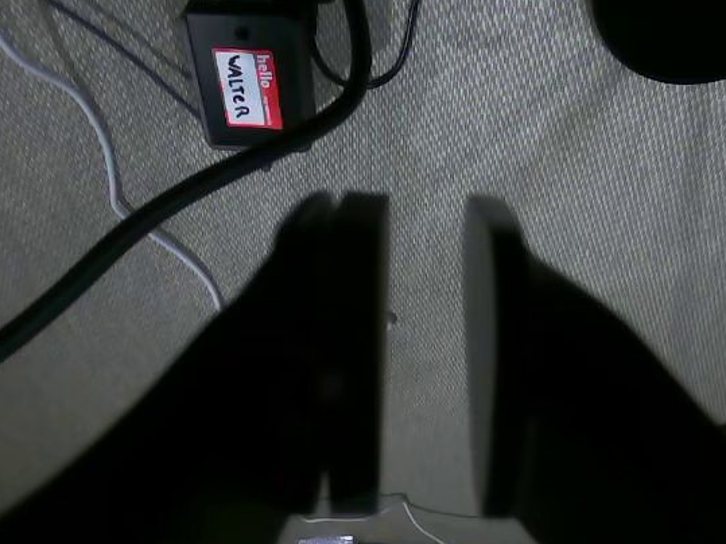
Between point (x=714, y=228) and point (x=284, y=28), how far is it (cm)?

Approximately 51.3 cm.

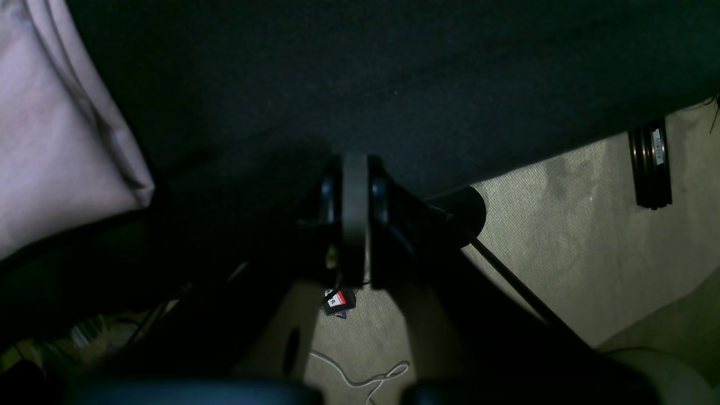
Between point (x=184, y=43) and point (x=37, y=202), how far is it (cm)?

Approximately 9.5 cm.

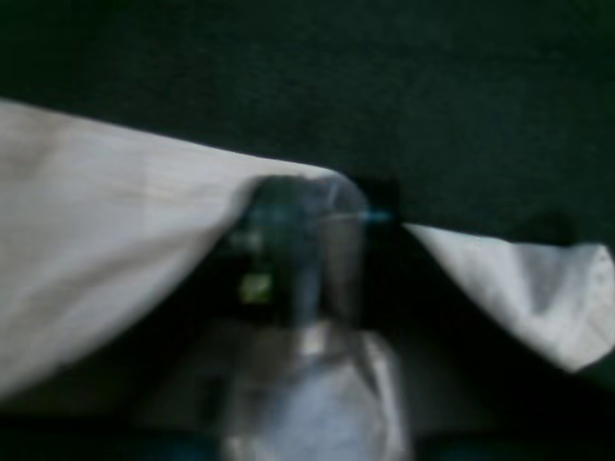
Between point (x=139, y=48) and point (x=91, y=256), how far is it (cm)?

Approximately 6.6 cm.

